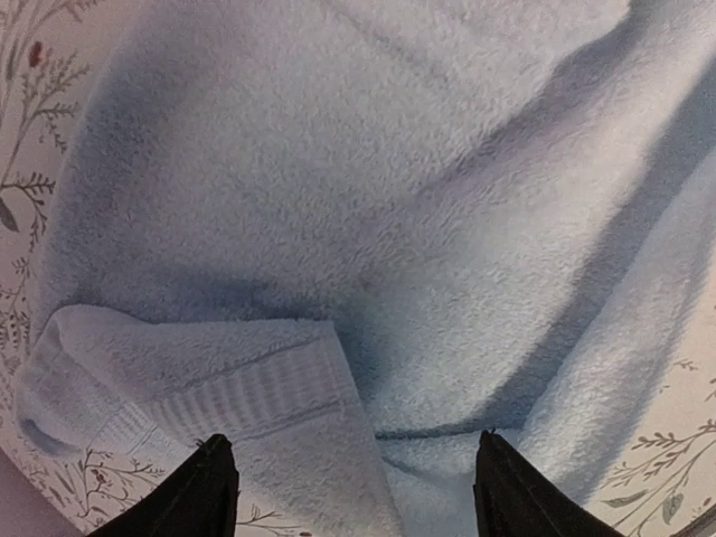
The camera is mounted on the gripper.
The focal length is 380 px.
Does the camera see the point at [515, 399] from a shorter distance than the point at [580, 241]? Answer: No.
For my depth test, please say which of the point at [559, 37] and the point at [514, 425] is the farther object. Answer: The point at [514, 425], by depth.
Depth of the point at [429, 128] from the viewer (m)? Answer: It's about 0.114m away.
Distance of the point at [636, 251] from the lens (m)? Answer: Close to 0.110m.
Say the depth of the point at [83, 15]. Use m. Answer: I'd say 0.122m.
